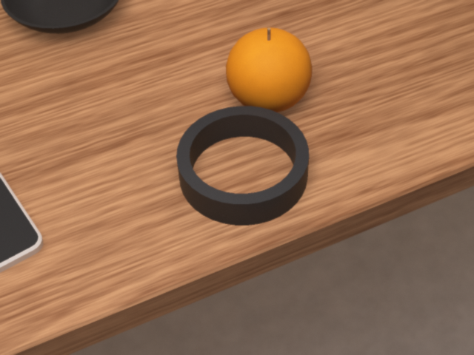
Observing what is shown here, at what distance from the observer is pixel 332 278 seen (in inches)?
62.02

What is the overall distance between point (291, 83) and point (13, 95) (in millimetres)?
231

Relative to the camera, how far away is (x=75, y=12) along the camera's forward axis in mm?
699

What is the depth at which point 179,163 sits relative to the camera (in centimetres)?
55.2

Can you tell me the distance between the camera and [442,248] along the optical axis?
5.300ft

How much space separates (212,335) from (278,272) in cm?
19.2

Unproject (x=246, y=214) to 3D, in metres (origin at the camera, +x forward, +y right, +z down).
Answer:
(0.534, 0.007, 0.025)

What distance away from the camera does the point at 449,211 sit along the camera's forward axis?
1.676 meters

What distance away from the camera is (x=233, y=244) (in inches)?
21.04

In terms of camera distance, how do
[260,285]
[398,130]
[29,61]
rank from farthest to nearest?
1. [260,285]
2. [29,61]
3. [398,130]

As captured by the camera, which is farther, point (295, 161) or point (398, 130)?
point (398, 130)

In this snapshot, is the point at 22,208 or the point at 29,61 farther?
the point at 29,61

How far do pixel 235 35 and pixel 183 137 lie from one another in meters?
0.149

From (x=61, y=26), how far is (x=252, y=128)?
19.2 centimetres

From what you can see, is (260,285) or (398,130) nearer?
(398,130)

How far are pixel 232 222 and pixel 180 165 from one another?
0.055 m

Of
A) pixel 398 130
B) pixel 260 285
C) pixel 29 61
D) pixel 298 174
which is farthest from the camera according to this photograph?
pixel 260 285

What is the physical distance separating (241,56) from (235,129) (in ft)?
0.182

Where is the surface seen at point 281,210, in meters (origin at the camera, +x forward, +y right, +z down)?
(0.544, 0.031, 0.023)

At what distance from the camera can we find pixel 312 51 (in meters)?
0.662

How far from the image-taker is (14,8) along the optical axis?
688 millimetres

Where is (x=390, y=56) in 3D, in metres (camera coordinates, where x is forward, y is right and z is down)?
(0.655, 0.129, -0.102)

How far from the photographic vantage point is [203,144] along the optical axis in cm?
58.5
